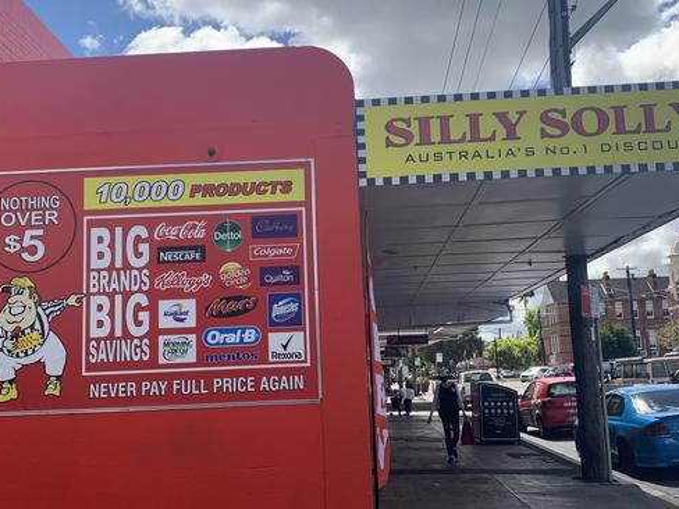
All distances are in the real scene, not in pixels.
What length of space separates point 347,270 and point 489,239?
5414 millimetres

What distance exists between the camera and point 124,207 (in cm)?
596

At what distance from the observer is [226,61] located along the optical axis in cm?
623

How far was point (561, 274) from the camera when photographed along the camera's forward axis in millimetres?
15227

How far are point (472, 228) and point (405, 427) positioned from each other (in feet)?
43.5

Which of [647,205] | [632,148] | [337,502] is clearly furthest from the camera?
[647,205]

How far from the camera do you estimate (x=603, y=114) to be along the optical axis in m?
7.12

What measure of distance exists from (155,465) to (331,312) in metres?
1.80

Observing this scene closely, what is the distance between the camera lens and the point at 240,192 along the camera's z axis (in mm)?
5963

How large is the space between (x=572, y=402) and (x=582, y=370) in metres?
7.75

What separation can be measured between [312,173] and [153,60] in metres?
1.69

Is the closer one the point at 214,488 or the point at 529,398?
the point at 214,488

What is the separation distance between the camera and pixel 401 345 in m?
27.9

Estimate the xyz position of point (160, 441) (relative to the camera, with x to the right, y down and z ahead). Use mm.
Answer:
(-1373, 1437, 5725)

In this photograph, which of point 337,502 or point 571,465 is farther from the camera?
point 571,465

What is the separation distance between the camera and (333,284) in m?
5.84

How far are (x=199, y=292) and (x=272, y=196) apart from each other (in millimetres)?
949

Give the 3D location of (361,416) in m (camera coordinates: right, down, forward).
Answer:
(0.16, 1.24, 5.72)

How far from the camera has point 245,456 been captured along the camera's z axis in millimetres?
5734

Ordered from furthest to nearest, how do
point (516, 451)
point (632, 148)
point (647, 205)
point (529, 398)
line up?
point (529, 398) → point (516, 451) → point (647, 205) → point (632, 148)

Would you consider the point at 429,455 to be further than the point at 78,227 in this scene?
Yes

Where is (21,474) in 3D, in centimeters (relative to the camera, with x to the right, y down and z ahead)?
(-245, 170, 572)

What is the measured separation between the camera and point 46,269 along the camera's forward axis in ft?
19.3
